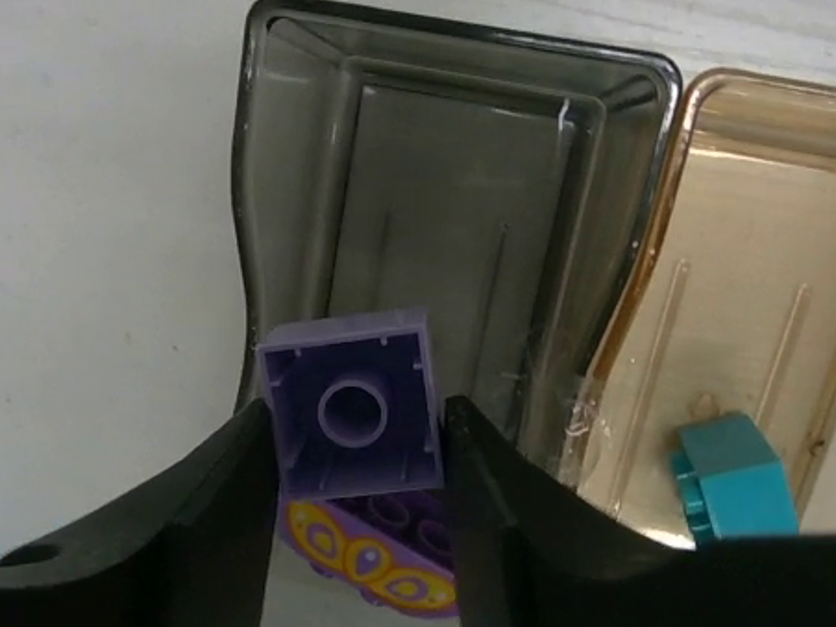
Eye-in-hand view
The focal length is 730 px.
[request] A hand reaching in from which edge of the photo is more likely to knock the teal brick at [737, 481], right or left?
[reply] right
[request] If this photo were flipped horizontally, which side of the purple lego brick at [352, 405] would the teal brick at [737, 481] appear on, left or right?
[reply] left
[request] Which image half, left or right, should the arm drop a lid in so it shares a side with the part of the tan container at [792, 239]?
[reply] right
